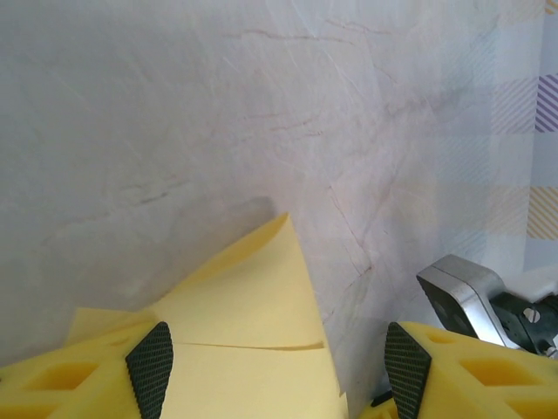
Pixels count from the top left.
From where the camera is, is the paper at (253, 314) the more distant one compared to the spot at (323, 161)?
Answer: No
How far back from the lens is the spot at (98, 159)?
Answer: Around 8.2 cm.
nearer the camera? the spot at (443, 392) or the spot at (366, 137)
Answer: the spot at (443, 392)
